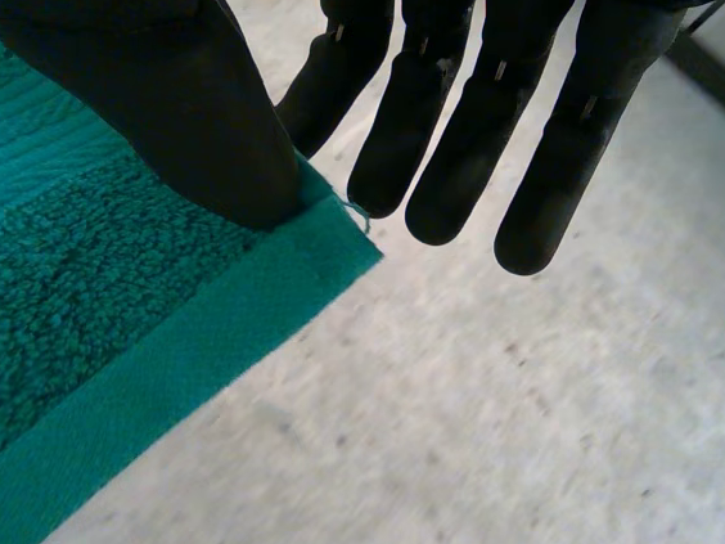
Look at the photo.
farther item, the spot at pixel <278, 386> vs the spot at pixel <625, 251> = spot at pixel <625, 251>
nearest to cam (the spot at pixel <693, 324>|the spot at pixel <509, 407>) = spot at pixel <509, 407>
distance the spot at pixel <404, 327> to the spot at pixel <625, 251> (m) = 0.446
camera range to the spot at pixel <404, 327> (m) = 0.634
